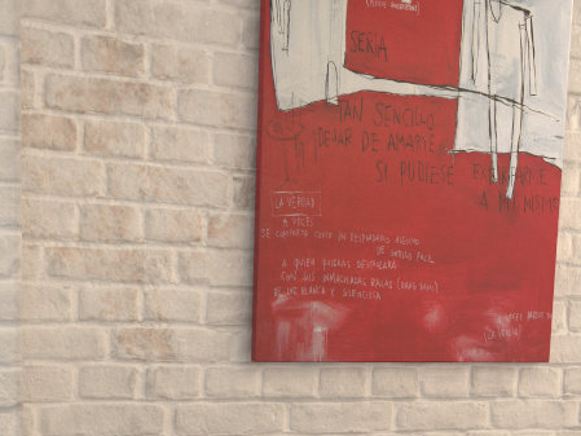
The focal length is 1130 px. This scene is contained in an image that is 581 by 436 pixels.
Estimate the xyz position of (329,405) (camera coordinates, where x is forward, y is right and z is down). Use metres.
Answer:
(2.34, 0.08, 0.39)

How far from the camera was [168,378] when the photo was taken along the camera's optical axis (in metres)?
2.18

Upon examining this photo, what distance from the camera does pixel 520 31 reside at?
2577 mm

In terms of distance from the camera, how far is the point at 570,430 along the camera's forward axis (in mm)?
2649

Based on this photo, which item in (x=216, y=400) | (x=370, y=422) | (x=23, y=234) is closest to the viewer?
(x=23, y=234)

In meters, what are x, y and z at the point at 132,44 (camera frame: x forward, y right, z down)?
(2.19, -0.29, -0.31)

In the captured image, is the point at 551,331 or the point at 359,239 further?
the point at 551,331

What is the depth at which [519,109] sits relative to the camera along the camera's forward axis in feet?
8.43

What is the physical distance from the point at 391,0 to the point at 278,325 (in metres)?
0.68

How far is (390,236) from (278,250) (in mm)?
261

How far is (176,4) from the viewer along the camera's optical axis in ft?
7.34

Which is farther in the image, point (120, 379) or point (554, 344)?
point (554, 344)

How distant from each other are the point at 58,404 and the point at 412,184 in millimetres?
867

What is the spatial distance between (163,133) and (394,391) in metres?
0.73

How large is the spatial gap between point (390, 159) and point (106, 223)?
0.62 meters

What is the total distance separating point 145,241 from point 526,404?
0.99m

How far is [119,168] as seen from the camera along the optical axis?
2.16 meters

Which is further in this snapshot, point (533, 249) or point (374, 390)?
point (533, 249)

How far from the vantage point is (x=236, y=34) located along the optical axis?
90.3 inches

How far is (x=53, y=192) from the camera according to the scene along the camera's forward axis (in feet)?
6.88

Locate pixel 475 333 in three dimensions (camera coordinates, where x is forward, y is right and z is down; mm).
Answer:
(2488, 402, 250)

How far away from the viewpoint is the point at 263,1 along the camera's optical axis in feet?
7.53

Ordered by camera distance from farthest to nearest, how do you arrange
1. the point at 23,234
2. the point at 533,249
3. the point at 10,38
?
1. the point at 533,249
2. the point at 23,234
3. the point at 10,38
